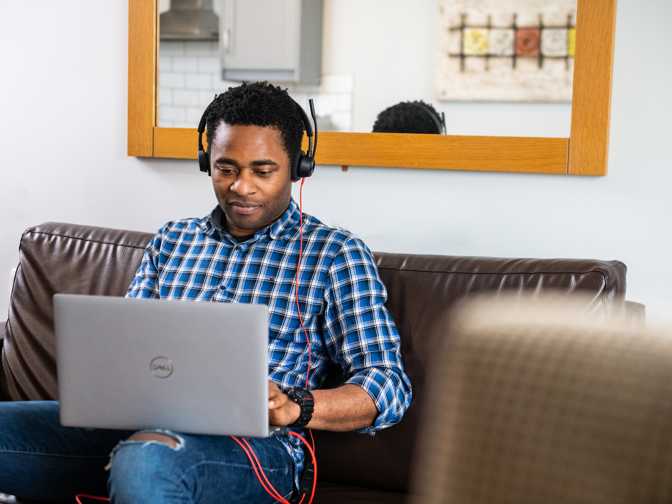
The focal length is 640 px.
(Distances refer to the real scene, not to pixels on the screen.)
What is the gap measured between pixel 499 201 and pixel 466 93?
280 mm

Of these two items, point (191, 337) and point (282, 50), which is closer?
point (191, 337)

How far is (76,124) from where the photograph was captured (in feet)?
6.66

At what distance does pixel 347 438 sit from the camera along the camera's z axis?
1.33m

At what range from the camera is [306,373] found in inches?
51.9

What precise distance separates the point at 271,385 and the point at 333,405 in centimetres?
14

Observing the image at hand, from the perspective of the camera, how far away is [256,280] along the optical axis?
1368mm

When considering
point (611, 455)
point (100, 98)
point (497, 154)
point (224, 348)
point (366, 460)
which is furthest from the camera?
point (100, 98)

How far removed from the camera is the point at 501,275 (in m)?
1.35

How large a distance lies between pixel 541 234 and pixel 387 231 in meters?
0.40

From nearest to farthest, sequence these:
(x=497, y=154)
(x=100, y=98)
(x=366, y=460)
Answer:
(x=366, y=460)
(x=497, y=154)
(x=100, y=98)

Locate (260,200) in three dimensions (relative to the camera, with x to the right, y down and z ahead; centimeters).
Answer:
(-16, -11, 140)

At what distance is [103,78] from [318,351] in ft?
3.94

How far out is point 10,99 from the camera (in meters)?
2.09

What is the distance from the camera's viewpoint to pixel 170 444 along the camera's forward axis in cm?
101

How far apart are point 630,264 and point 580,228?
5.6 inches

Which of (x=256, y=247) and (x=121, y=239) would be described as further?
(x=121, y=239)

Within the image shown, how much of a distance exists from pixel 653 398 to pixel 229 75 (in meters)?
1.68

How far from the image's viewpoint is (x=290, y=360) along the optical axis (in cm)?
130

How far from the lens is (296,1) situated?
1.72 meters

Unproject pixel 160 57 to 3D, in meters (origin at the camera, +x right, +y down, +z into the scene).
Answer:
(-0.52, -0.58, 1.88)

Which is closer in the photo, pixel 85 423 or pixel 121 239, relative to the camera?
pixel 85 423

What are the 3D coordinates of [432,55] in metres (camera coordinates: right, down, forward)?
(0.24, -0.50, 1.63)
